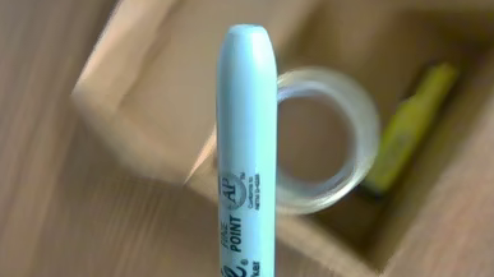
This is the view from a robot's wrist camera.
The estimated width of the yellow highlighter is 2.9 cm.
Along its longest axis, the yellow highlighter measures 11.8 cm.
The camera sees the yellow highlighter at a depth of 32.2 cm.
